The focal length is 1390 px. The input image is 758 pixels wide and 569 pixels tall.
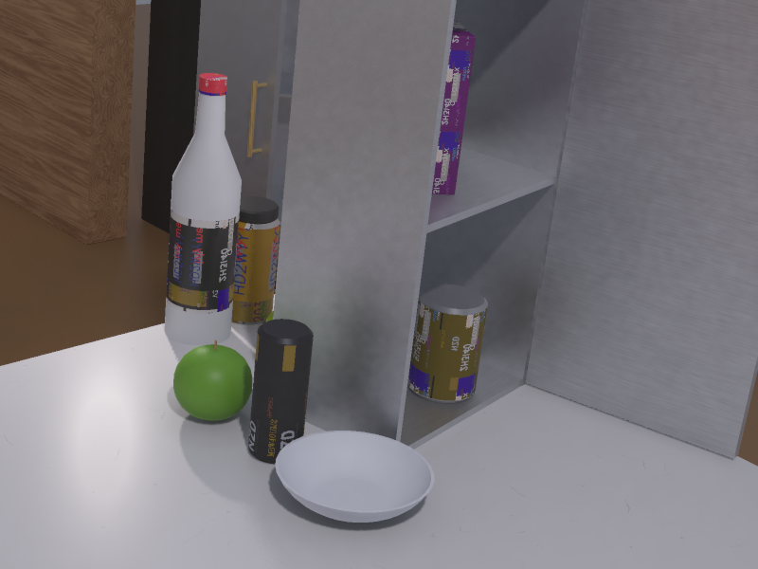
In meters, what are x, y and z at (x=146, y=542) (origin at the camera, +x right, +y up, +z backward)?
(-0.201, -0.223, -1.202)

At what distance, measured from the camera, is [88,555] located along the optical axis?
1.176 meters

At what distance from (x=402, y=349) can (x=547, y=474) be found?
20.0 centimetres

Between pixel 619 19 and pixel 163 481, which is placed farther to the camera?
pixel 619 19

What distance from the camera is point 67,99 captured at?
3.707m

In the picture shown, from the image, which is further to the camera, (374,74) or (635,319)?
(635,319)

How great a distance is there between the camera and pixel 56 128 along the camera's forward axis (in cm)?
377.7

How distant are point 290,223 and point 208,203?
0.164 m

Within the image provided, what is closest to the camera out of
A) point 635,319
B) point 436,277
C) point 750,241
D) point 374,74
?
point 374,74

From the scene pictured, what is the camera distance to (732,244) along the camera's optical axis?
1.390 metres

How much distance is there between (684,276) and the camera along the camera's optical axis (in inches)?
56.21

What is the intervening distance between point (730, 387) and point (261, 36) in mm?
1682

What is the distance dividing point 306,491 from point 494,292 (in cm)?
37.4

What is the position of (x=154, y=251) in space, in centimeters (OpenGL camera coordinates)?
(-61.0, 8.9, -379.6)

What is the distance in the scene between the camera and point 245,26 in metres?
2.908

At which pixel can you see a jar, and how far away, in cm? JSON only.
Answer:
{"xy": [256, 260], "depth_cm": 160.3}

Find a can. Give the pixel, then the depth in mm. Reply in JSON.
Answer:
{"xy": [447, 343], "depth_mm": 1458}

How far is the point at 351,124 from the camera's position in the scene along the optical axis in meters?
1.303

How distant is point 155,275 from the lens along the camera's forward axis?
364.4cm
